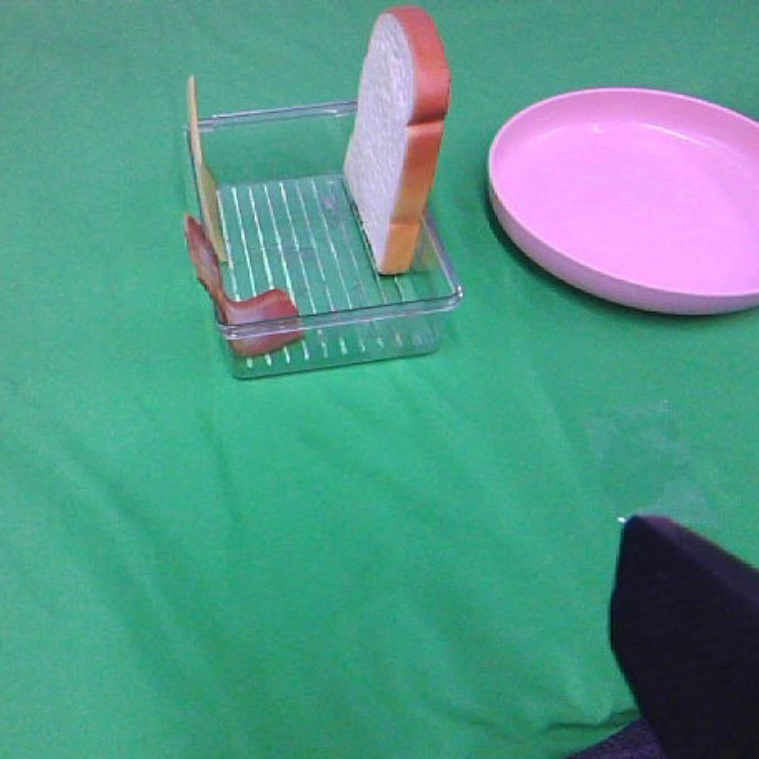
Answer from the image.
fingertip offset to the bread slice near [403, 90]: Right 6.7 cm / up 5.2 cm / forward 36.4 cm
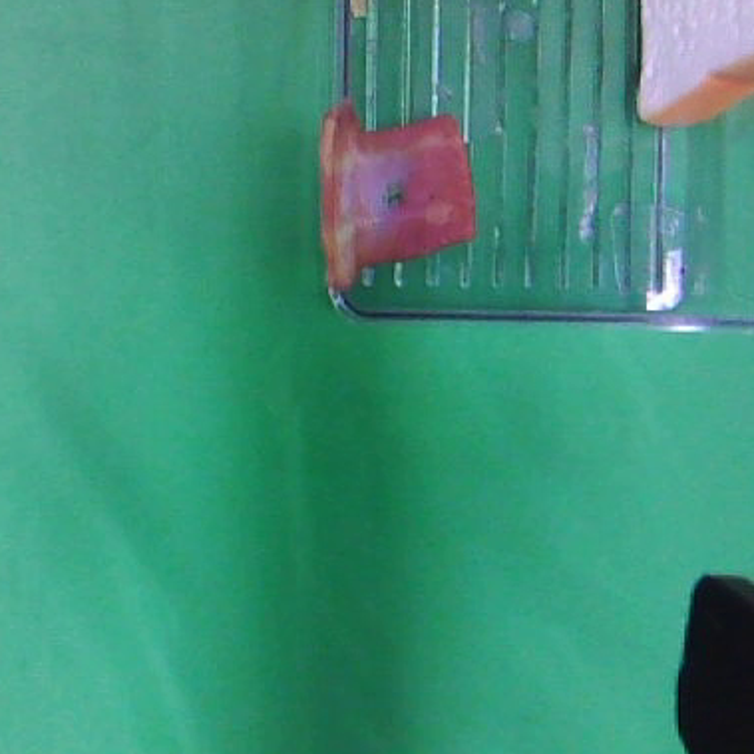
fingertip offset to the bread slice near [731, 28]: Right 12.6 cm / up 7.0 cm / forward 19.4 cm
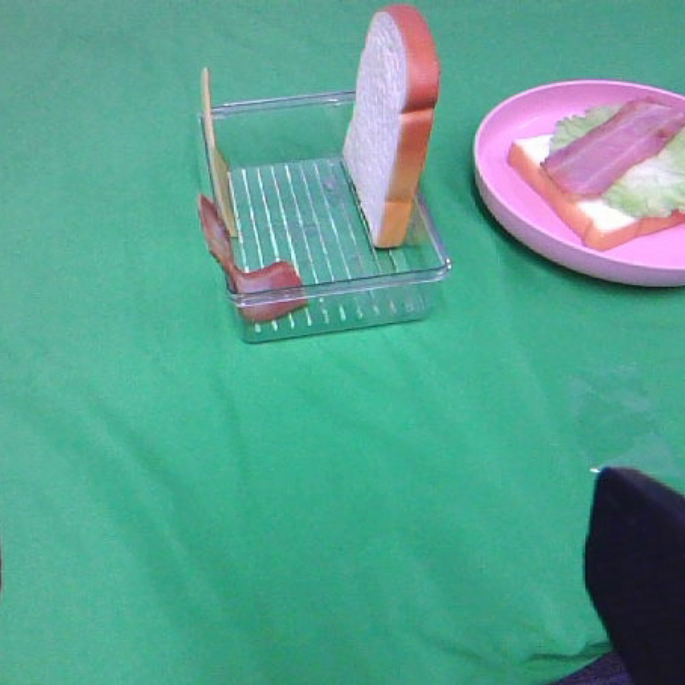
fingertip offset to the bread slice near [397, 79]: Right 6.7 cm / up 5.4 cm / forward 36.5 cm
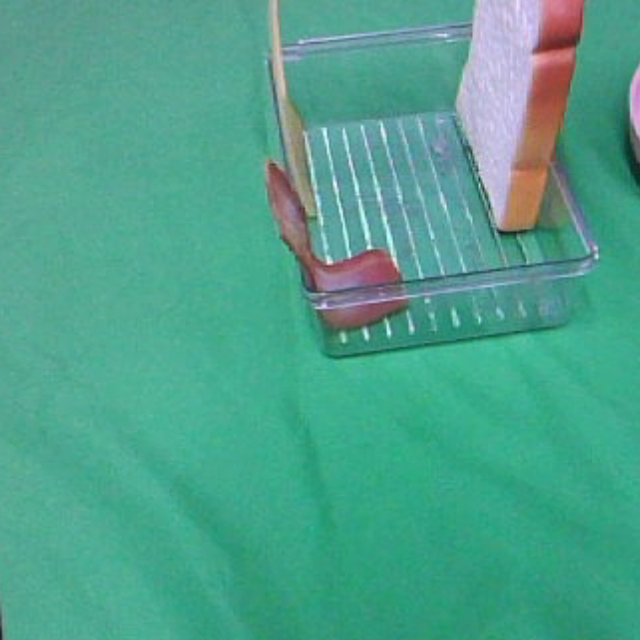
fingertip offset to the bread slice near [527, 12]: Right 6.7 cm / up 5.2 cm / forward 36.4 cm
